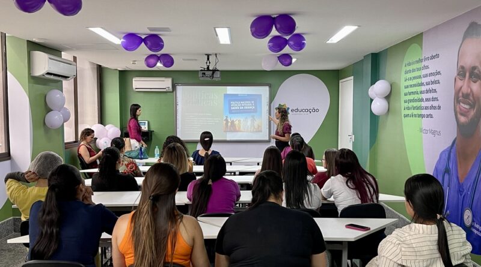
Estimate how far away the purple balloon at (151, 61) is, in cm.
646.1
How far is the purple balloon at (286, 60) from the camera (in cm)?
641.0
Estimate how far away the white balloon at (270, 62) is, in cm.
656.2
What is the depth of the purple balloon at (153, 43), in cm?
517.6
